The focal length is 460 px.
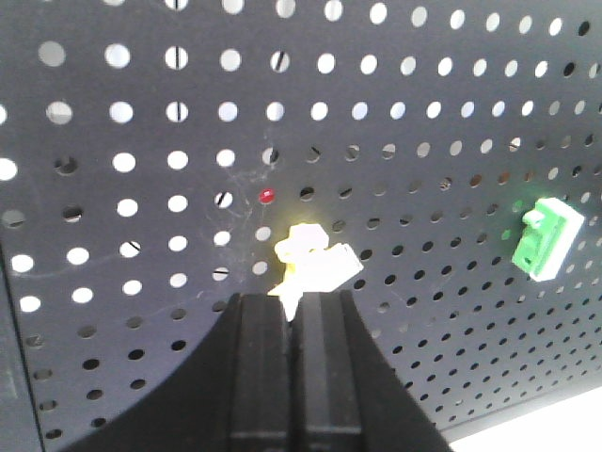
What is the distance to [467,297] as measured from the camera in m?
0.246

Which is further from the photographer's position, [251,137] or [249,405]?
[251,137]

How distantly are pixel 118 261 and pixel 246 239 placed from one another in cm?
4.6

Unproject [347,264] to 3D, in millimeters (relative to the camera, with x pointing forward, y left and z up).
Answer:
(184, -23, -23)

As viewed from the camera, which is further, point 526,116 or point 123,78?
point 526,116

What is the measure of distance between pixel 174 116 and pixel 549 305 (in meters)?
0.257

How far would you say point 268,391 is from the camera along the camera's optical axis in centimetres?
7.5

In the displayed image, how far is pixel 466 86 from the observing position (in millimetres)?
180

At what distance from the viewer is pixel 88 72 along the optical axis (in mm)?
133

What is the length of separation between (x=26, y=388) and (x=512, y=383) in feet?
0.948

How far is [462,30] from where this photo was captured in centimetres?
16.8

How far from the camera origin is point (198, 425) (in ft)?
0.212

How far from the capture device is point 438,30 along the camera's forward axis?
0.541 feet

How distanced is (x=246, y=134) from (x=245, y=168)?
13 mm

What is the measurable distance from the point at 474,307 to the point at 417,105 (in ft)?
0.432

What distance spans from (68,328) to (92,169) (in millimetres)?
62

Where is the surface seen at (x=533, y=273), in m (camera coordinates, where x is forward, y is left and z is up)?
(0.227, -0.118, -0.033)

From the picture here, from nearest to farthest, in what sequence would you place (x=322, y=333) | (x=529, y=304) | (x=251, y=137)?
1. (x=322, y=333)
2. (x=251, y=137)
3. (x=529, y=304)

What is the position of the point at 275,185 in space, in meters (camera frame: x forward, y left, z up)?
(0.172, 0.006, 0.007)

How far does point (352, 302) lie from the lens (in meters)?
0.104

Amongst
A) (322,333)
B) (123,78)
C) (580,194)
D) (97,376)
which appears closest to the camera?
(322,333)

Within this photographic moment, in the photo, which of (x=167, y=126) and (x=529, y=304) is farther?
(x=529, y=304)

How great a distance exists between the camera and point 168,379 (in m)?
0.077
